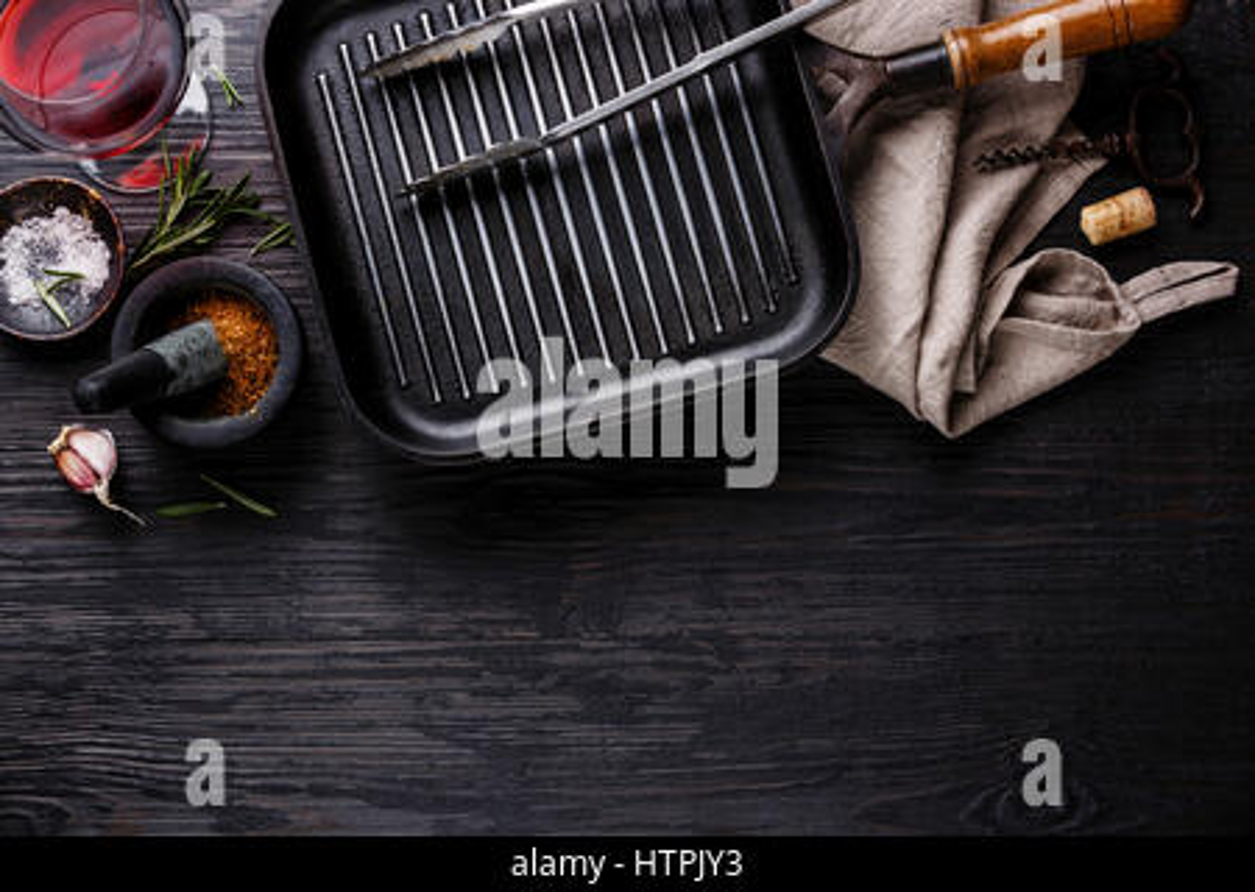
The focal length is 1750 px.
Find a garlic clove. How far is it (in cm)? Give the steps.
Position in the image: (90, 464)
Endpoints: (62, 427), (140, 525)
Size in the image = √((140 − 62)² + (525 − 427)²) = 125 px
True size ≈ 6.9 cm
Distance from the camera = focal length × true size ÷ size in the image = 1750 × 6.9 ÷ 125 = 96.6 cm
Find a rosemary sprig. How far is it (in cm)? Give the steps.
Position in the image: (191, 213)
Endpoints: (129, 266), (249, 177)
Size in the image = √((249 − 129)² + (266 − 177)²) = 149 px
True size ≈ 8.3 cm
Distance from the camera = focal length × true size ÷ size in the image = 1750 × 8.3 ÷ 149 = 97.5 cm
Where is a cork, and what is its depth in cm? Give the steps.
Position in the image: (1119, 218)
Endpoints: (1083, 229), (1153, 204)
Size in the image = √((1153 − 1083)² + (229 − 204)²) = 74 px
True size ≈ 4.1 cm
Distance from the camera = focal length × true size ÷ size in the image = 1750 × 4.1 ÷ 74 = 97.0 cm
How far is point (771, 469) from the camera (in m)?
0.98
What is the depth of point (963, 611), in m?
0.99
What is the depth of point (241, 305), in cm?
94.8
